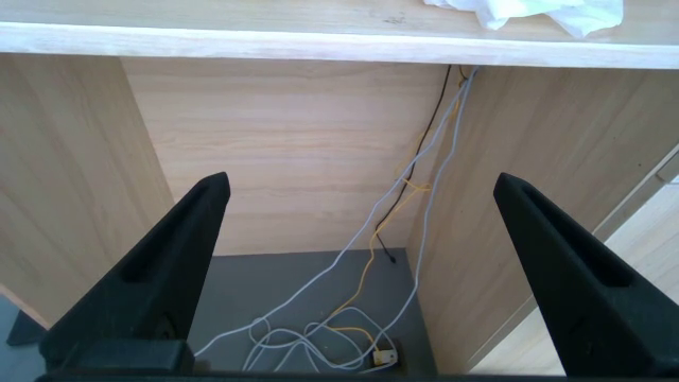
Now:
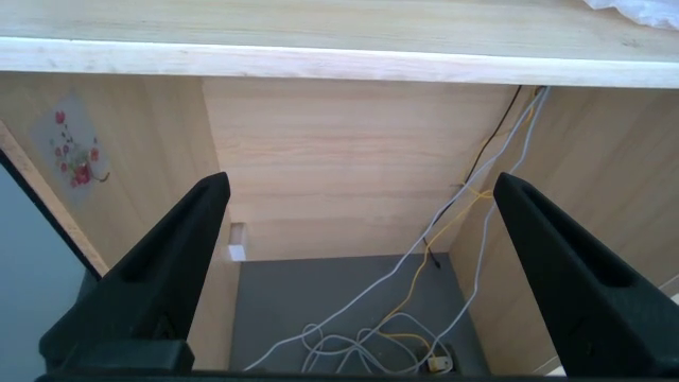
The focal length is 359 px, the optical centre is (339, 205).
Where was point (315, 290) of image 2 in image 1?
[267, 283]
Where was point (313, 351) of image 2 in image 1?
[258, 345]
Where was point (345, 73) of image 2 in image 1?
[46, 39]
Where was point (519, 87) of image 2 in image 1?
[447, 79]
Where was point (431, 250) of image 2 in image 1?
[384, 246]
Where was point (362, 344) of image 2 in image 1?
[308, 337]
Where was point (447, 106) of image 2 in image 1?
[377, 99]
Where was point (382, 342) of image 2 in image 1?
[329, 335]
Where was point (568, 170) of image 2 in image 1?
[488, 160]
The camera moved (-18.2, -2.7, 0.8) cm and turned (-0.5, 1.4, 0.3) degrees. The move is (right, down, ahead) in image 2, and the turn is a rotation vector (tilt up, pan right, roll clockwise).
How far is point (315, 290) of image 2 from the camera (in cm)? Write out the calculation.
In image 1: (267, 283)
Lens distortion: small
Without the rotation = (267, 283) rotated by (0.5, -1.4, -0.3) degrees = (258, 281)
Shift in x = 258 - 315 = -57 px
Pixels from centre = 258 - 339 = -81 px
Depth = (focal length * move right - pixels from centre * move ahead) / shift = (359 * (-18.2) - (-81) * 0.8) / (-57) = (-6533.8 - (-64.8)) / (-57) = -6469 / (-57) = 113.5 cm
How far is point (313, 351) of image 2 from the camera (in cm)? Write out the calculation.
In image 1: (258, 345)
Lens distortion: small
Without the rotation = (258, 345) rotated by (0.5, -1.4, -0.3) degrees = (250, 343)
Shift in x = 250 - 313 = -63 px
Pixels from centre = 250 - 339 = -89 px
Depth = (focal length * move right - pixels from centre * move ahead) / shift = (359 * (-18.2) - (-89) * 0.8) / (-63) = (-6533.8 - (-71.2)) / (-63) = -6462.6 / (-63) = 102.6 cm
